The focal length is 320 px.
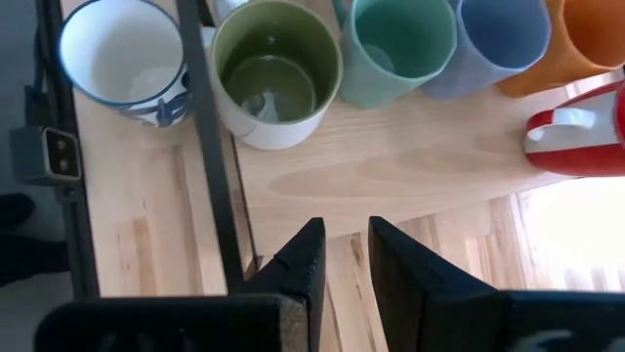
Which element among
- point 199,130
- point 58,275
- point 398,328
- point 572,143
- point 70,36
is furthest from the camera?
point 58,275

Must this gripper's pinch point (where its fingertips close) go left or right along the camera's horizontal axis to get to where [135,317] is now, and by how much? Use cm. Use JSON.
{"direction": "left", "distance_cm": 3.1}

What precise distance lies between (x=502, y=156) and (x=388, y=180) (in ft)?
0.471

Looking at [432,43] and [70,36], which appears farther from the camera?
[432,43]

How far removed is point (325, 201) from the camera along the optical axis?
31.5 centimetres

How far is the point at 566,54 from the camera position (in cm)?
27.7

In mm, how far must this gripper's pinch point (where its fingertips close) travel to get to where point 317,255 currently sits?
35

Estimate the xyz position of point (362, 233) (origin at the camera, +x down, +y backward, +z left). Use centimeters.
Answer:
(6.4, -36.7, -5.0)

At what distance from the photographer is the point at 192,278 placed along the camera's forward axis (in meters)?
0.324

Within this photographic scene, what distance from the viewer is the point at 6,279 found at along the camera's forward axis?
970 mm

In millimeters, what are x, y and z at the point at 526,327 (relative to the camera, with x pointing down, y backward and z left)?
(17, -37, -24)

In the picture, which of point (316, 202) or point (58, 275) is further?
point (58, 275)

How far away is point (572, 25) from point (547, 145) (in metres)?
0.122

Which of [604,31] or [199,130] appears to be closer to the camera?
[199,130]

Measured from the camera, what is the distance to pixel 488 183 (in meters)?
0.354

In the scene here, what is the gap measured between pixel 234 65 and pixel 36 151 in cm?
17.8

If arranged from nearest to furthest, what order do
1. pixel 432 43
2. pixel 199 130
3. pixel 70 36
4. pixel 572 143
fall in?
pixel 199 130 → pixel 70 36 → pixel 432 43 → pixel 572 143

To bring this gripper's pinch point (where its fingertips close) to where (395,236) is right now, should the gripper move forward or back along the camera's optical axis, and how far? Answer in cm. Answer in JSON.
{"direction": "back", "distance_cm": 2.0}

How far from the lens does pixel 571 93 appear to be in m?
0.418

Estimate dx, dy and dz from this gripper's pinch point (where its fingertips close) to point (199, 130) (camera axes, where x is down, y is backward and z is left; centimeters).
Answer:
(-4.3, -5.9, 7.4)

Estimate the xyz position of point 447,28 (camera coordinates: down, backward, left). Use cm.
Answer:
(-12.0, -25.5, -10.4)

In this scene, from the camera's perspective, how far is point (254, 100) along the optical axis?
12.24 inches

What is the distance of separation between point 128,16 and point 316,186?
0.209 metres

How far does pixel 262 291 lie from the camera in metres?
0.059

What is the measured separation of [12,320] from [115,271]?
107.8 centimetres

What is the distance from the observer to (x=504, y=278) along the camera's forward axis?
0.398 metres

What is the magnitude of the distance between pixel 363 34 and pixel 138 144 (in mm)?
255
